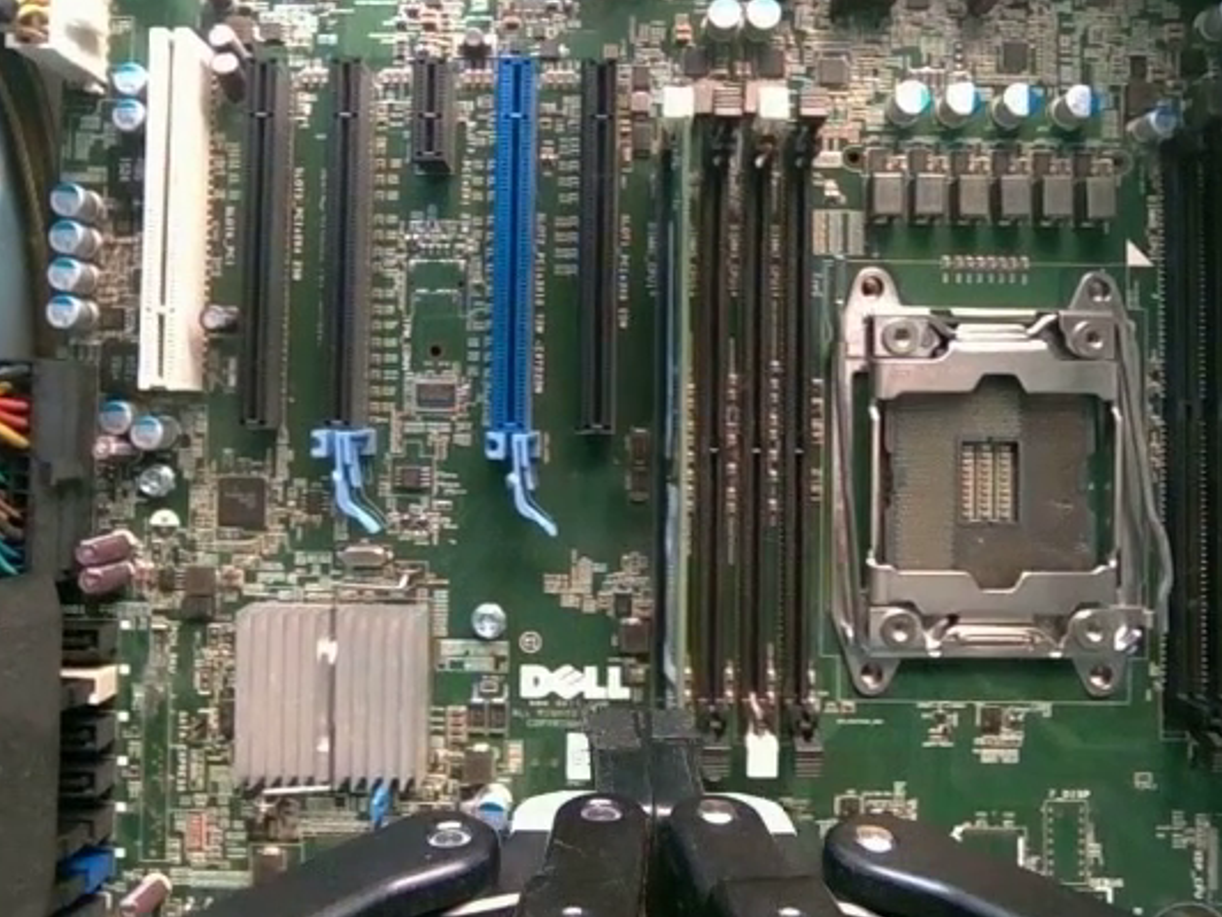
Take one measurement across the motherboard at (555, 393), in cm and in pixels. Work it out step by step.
Real size ~ 27.2 cm
Edge pixels: (101, 388), (1203, 402)
Size in the image = sqrt((1203 - 101)**2 + (402 - 388)**2) = 1102 px
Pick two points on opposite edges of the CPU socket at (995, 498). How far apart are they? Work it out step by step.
Real size ~ 8.4 cm
Edge pixels: (995, 311), (995, 658)
Size in the image = 658 - 311 = 347 px
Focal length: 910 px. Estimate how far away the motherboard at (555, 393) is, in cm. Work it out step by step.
Distance = focal length * real size / size in the image = 910 * 27.2 / 1102 = 22.5 cm
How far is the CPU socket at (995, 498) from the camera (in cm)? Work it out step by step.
Distance = focal length * real size / size in the image = 910 * 8.4 / 347 = 22.0 cm
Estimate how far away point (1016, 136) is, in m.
0.23
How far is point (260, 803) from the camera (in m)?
0.22
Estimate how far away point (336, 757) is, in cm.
21.2
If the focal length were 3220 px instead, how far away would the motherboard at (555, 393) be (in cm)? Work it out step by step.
Distance = focal length * real size / size in the image = 3220 * 27.2 / 1102 = 79.5 cm
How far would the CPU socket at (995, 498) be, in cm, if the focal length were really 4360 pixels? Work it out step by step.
Distance = focal length * real size / size in the image = 4360 * 8.4 / 347 = 105.5 cm
